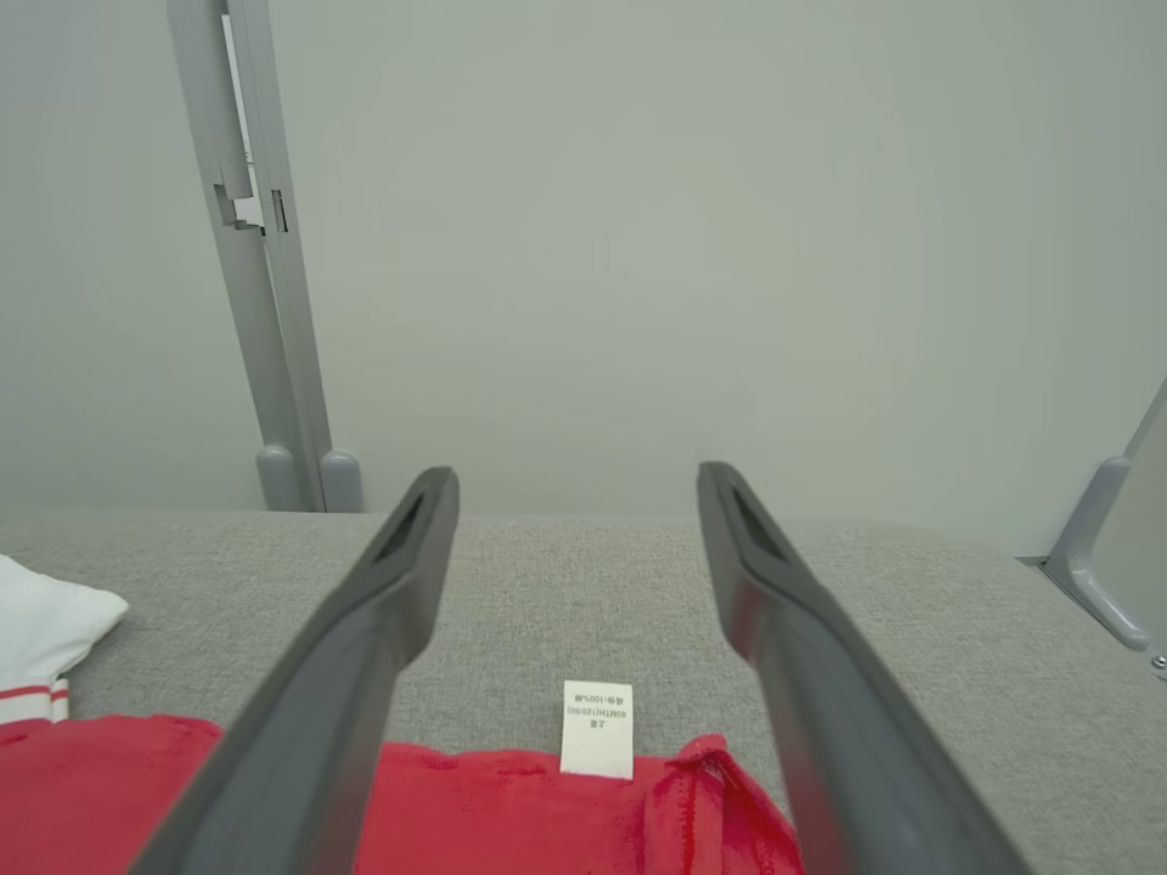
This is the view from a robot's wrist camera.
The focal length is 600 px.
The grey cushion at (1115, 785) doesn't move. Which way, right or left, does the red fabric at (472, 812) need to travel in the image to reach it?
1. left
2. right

2

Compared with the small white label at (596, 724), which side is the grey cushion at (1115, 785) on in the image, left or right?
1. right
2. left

1

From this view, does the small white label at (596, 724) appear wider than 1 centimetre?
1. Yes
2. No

1

